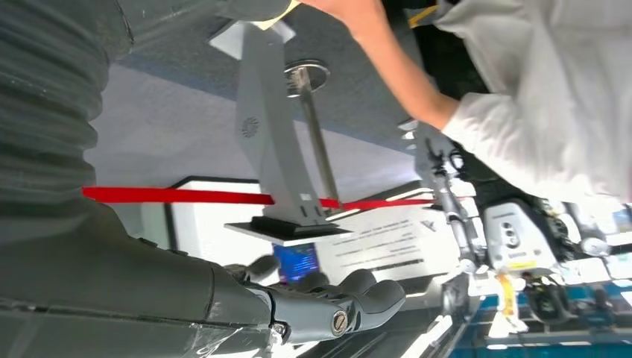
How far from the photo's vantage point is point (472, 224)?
198.9cm

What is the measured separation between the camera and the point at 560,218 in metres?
1.67

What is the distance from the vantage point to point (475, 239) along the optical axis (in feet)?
6.40

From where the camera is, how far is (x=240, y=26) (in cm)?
150.9

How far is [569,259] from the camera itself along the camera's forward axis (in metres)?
1.62
